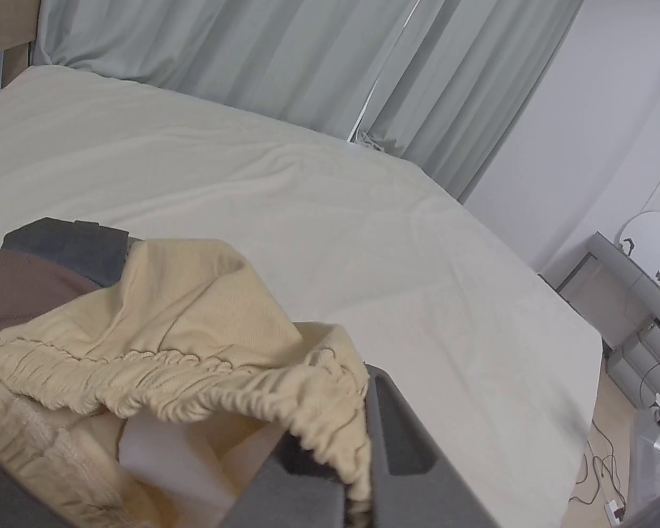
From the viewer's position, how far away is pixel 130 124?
0.521m

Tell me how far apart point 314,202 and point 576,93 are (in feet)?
7.467

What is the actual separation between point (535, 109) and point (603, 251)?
127.8cm

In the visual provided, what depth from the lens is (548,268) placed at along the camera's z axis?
208.8cm

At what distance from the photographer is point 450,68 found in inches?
47.47

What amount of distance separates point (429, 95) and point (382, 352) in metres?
1.486

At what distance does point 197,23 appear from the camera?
2.287 ft

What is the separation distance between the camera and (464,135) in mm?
1663

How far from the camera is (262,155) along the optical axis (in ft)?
2.325

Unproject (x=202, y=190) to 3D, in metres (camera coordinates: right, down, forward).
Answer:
(-0.236, -0.129, 0.472)

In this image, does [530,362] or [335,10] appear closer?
[530,362]

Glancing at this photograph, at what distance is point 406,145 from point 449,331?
1.388 meters

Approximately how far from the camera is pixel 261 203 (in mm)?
533

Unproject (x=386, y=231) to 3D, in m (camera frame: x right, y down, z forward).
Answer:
(0.142, -0.082, 0.689)

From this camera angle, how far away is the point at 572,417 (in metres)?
0.418

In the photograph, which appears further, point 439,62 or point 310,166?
point 439,62

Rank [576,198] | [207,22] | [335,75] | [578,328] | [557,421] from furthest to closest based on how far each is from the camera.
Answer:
[576,198] → [335,75] → [578,328] → [207,22] → [557,421]

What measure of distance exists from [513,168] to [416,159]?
2.891 ft

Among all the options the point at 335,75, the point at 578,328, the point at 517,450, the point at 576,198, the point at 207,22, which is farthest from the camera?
the point at 576,198

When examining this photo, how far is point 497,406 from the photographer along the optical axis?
1.266 feet

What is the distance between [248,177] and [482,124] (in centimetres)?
182.6

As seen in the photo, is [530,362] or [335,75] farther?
[335,75]

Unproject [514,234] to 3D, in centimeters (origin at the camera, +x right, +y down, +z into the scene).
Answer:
(149.2, -20.6, 194.4)
